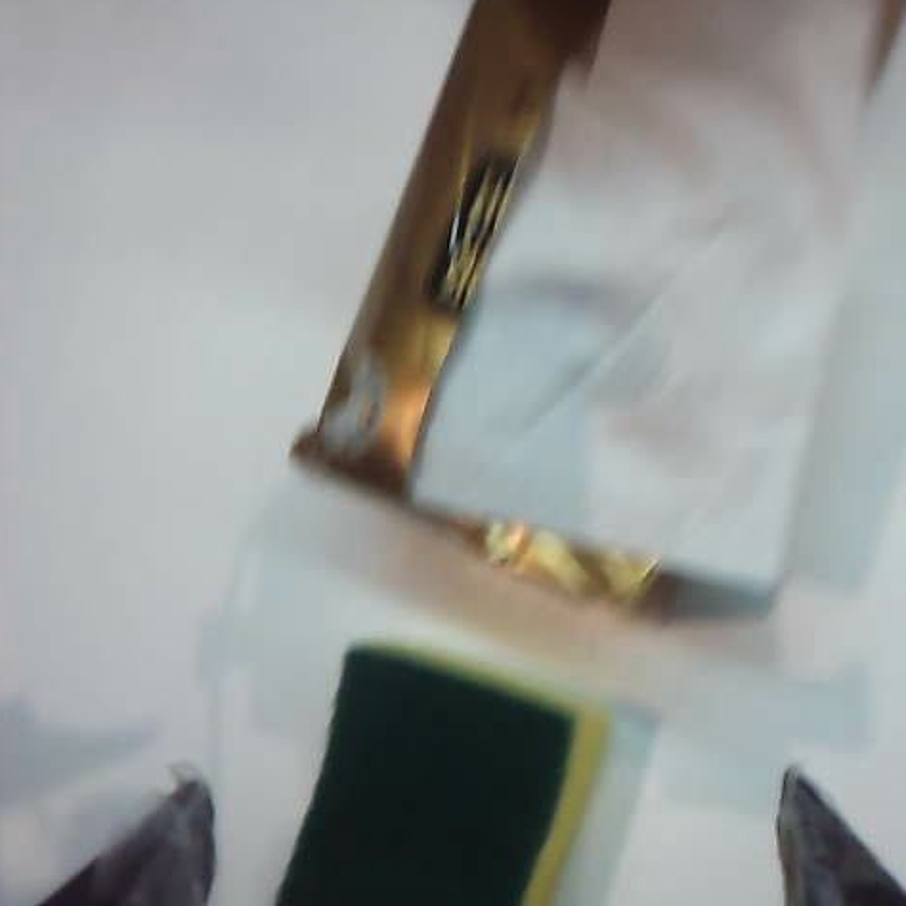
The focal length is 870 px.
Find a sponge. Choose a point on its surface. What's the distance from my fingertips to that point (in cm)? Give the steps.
Where the fingertips would meet: pixel (499, 783), depth ≈ 9.6 cm
Sponge: pixel (457, 776), depth ≈ 22.3 cm
Forward = object depth − fingertip depth = 22.3 − 9.6 = 12.7 cm
Right of the fingertips ≈ -2.2 cm
Down from the fingertips ≈ 4.8 cm
Distance = √(forward² + right² + down²) = √(12.7² + (-2.2)² + 4.8²) = 13.8 cm
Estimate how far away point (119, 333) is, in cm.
33.6
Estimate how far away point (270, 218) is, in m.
0.317
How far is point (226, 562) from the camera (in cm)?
29.7
